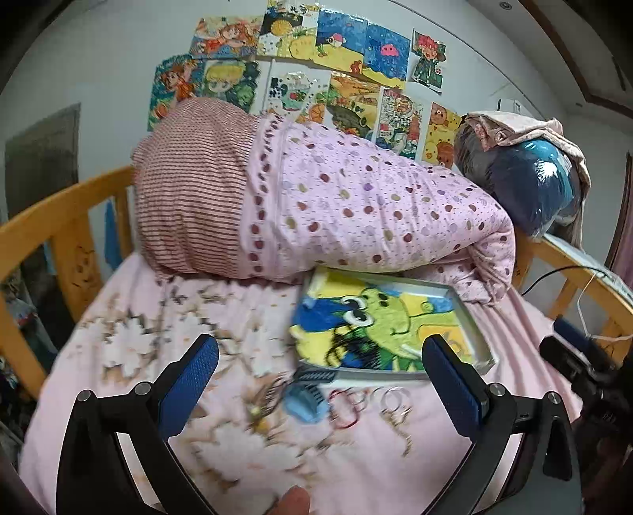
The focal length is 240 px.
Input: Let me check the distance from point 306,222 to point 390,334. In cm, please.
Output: 25.0 centimeters.
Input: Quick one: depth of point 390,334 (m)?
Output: 0.417 meters.
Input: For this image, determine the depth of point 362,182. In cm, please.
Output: 46.8 centimeters.
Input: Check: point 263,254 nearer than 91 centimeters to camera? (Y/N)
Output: Y.
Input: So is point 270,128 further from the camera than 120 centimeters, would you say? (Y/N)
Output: N.
